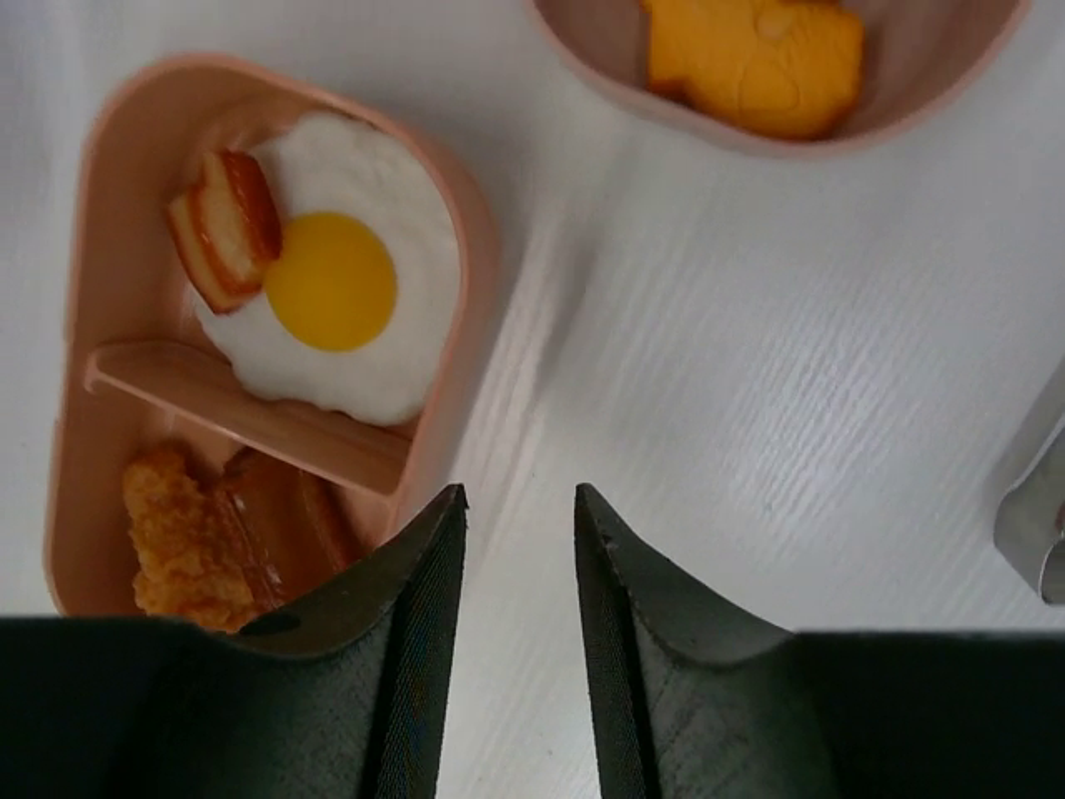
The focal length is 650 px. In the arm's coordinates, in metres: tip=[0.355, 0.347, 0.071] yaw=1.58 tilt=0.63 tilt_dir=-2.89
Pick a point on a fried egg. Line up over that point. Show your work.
Fried egg: pixel (345, 328)
Going straight down, the gripper lands at: (549, 425)
Error right in the image ≈ -0.058 m
Error up in the image ≈ 0.031 m
Image right, in the arm's axes = (cos(yaw), sin(yaw)) = (cos(1.58), sin(1.58)) = (-0.009, 1.000)
Image up, in the arm's axes = (-sin(yaw), cos(yaw)) = (-1.000, -0.009)
Move = error right × image right + error up × image up = -0.058 × (-0.009, 1.000) + 0.031 × (-1.000, -0.009) = (-0.030, -0.058) m
Goal = tip + move = (0.355, 0.347) + (-0.030, -0.058) = (0.325, 0.289) m
Length of the move = √((-0.030)² + (-0.058)²) = 0.065 m
Lined up before moving (within 0.02 m)? 0.065 ≥ 0.02, so no
